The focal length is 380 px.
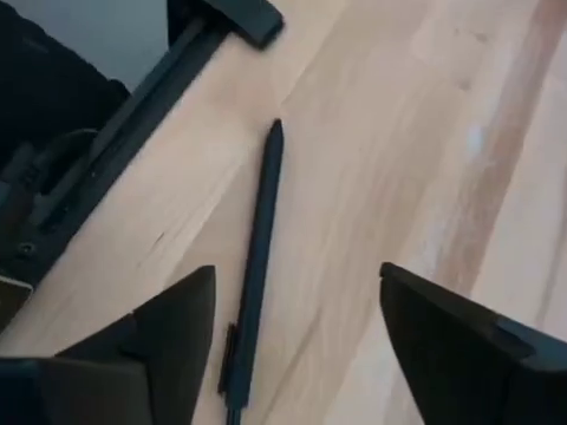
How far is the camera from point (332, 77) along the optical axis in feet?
0.606

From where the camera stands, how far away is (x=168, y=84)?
16.0 cm

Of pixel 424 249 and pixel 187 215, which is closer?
pixel 187 215

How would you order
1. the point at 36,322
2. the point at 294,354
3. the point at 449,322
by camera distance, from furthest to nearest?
the point at 294,354
the point at 36,322
the point at 449,322

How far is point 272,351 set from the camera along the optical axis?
151 mm

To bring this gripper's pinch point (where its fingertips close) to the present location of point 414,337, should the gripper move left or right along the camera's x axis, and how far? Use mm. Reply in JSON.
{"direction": "right", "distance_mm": 25}

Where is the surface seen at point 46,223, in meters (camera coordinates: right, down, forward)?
(-0.087, 0.004, 0.135)

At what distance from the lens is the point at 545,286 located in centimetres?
19.5

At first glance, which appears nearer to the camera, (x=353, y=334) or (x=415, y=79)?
(x=353, y=334)

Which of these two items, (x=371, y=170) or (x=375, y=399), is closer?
(x=375, y=399)

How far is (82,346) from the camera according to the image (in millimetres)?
60

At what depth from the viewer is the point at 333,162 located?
0.576ft

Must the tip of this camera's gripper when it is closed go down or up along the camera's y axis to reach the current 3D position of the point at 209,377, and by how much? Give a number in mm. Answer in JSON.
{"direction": "down", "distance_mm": 43}

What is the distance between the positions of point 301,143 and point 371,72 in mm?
55

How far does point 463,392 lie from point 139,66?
0.557 ft

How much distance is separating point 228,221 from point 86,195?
0.055 m

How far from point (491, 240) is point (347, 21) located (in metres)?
0.129

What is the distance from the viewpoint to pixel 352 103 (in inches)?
7.28

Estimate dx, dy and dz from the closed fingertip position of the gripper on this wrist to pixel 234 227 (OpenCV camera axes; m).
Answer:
(-0.024, -0.013, 0.047)

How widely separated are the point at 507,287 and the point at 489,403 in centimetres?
14.4

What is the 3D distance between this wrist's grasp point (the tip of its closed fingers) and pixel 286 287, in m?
0.050

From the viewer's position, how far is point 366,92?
0.188m

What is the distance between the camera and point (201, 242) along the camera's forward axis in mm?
152

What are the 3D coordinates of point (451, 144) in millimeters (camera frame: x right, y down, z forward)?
(84, -34, 197)

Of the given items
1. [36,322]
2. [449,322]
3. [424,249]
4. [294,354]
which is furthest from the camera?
[424,249]

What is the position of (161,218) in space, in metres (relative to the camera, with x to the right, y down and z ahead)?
(-0.048, 0.003, 0.149)

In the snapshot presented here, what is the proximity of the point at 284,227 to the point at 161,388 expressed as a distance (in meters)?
0.104
